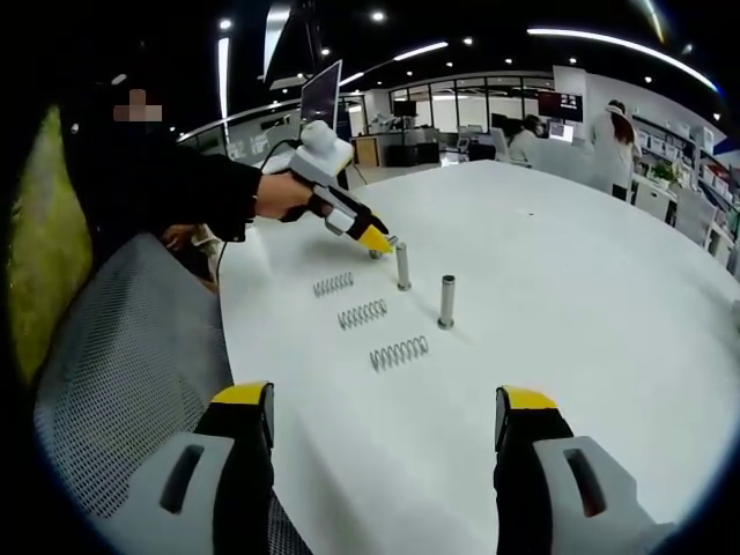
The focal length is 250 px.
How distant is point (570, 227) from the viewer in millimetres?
389

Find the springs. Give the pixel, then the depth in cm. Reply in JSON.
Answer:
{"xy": [362, 312], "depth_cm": 27.2}

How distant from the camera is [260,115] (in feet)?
14.13

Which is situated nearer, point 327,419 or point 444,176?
point 327,419

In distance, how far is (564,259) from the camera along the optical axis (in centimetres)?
30.3

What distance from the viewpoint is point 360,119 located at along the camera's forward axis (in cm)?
499.5

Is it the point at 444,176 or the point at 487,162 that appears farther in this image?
the point at 487,162

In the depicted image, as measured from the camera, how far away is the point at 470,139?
427.8 cm

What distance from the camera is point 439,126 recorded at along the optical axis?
4899 mm

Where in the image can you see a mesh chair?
[117, 369]

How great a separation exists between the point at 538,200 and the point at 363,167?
4.82 metres

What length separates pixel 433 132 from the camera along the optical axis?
15.058 feet

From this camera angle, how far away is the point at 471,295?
0.27m

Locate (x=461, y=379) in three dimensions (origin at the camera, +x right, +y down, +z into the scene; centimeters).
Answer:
(6.9, 8.2, 18.8)

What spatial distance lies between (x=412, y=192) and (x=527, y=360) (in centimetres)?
53.5

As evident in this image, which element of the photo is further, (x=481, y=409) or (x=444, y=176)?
(x=444, y=176)

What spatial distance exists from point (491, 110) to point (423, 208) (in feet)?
19.71

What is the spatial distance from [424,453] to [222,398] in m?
0.14

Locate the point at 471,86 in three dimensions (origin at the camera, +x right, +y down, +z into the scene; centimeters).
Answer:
(219.0, -471.6, 415.7)
